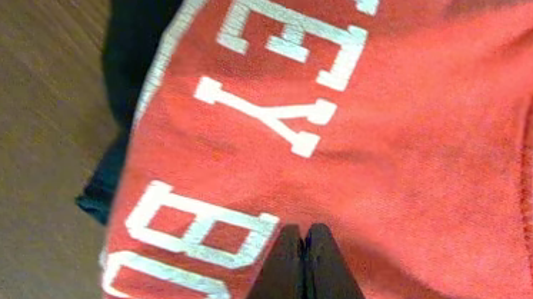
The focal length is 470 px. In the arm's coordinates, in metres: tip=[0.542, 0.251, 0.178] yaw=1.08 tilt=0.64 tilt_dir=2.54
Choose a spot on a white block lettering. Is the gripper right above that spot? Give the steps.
White block lettering: at (316, 112)
Spot straight below the gripper: (283, 197)
Error right in the picture ≈ 0.010 m
Error up in the picture ≈ 0.038 m
Picture right, in the arm's axes = (cos(yaw), sin(yaw)) = (cos(1.08), sin(1.08)) = (0.471, 0.882)
Picture up, in the arm's axes = (-sin(yaw), cos(yaw)) = (-0.882, 0.471)
Move = error right · picture right + error up · picture up = 0.010 · (0.471, 0.882) + 0.038 · (-0.882, 0.471) = (-0.029, 0.027) m
Target = tip + move = (0.542, 0.251) + (-0.029, 0.027) = (0.513, 0.278) m
Distance to move = √((-0.029)² + 0.027²) = 0.040 m
Lined up (within 0.02 m)? 0.040 ≥ 0.02, so no
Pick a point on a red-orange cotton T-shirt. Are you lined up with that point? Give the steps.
Red-orange cotton T-shirt: at (459, 199)
Spot straight below the gripper: (283, 197)
Error right in the picture ≈ 0.071 m
Error up in the picture ≈ 0.004 m
Picture right, in the arm's axes = (cos(yaw), sin(yaw)) = (cos(1.08), sin(1.08)) = (0.471, 0.882)
Picture up, in the arm's axes = (-sin(yaw), cos(yaw)) = (-0.882, 0.471)
Move = error right · picture right + error up · picture up = 0.071 · (0.471, 0.882) + 0.004 · (-0.882, 0.471) = (0.030, 0.065) m
Target = tip + move = (0.542, 0.251) + (0.030, 0.065) = (0.572, 0.316) m
Distance to move = √(0.030² + 0.065²) = 0.072 m
Lined up (within 0.02 m)? 0.072 ≥ 0.02, so no
